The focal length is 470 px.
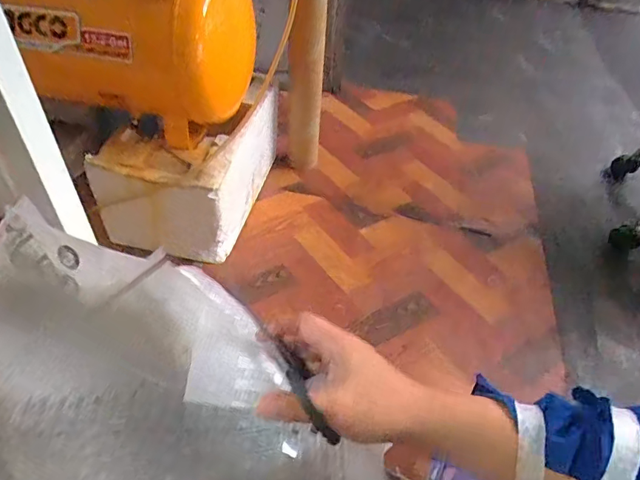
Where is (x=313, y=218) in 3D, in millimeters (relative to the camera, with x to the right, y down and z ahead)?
(-18, -54, 1178)

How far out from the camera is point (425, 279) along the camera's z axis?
1.06 metres

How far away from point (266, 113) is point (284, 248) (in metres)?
0.34

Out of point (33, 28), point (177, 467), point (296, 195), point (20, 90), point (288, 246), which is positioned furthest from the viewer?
point (296, 195)

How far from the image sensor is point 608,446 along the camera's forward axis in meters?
0.31

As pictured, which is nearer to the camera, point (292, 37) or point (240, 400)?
point (240, 400)

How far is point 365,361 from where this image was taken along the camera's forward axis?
1.191 feet

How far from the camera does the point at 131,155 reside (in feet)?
2.99

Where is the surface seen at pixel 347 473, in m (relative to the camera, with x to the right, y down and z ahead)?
(0.023, 0.195, 0.391)

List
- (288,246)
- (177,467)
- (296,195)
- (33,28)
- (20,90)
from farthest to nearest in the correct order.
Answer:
(296,195)
(288,246)
(33,28)
(20,90)
(177,467)

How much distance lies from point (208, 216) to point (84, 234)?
0.39 meters

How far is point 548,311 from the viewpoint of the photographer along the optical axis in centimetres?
100.9

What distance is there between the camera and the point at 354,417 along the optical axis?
1.127 ft

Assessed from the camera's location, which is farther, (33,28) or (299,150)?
(299,150)

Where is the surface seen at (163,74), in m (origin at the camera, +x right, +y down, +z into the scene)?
(-0.294, -0.311, 0.880)

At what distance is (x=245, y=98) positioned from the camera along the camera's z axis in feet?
3.48

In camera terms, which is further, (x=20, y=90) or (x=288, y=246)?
(x=288, y=246)

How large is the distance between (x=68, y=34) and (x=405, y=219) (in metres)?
0.80

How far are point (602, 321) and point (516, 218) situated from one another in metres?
0.32

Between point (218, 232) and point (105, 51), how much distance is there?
15.43 inches

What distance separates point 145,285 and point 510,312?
824 millimetres

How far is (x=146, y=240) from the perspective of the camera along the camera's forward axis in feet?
3.43

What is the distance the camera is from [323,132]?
1.53m
